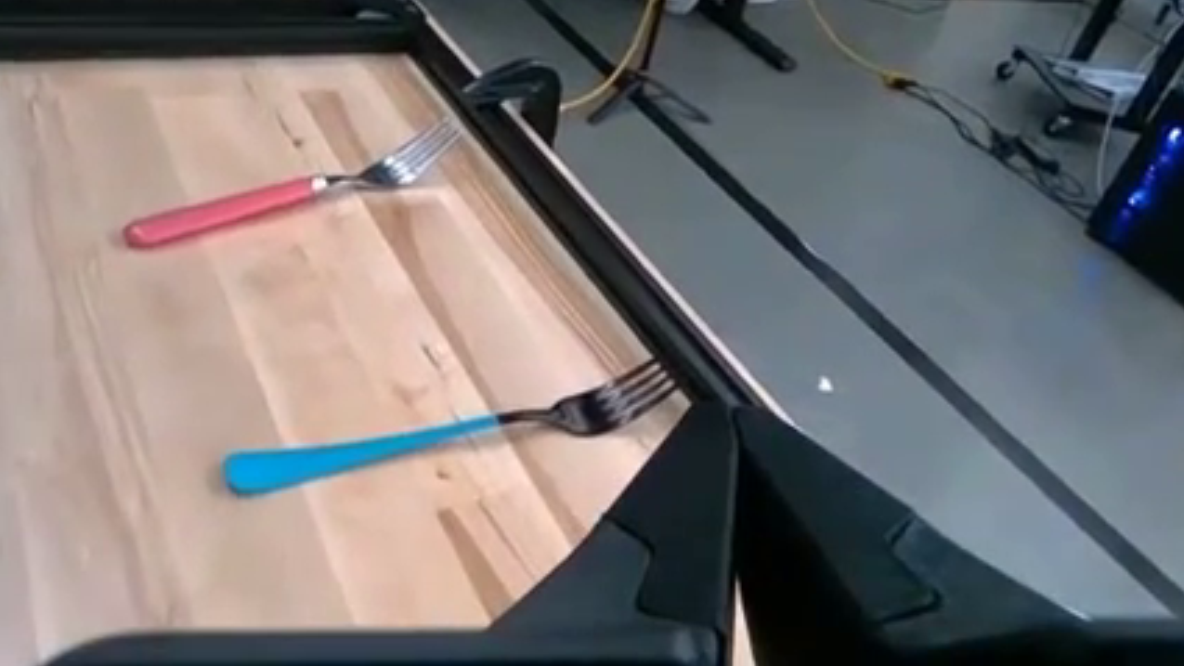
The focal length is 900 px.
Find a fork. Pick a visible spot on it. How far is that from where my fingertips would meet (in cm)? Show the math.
Where the fingertips would meet: at (740, 437), depth ≈ 10.9 cm
Fork: at (603, 408), depth ≈ 42.4 cm
Ahead = object depth - fingertip depth = 42.4 - 10.9 = 31.5 cm
Right of the fingertips ≈ -3.4 cm
Down from the fingertips ≈ 4.0 cm
Total distance = √(ahead² + right² + down²) = √(31.5² + (-3.4)² + 4.0²) = 31.9 cm
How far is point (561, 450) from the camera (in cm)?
40.2
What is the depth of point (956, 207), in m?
2.786
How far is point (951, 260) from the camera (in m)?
2.519
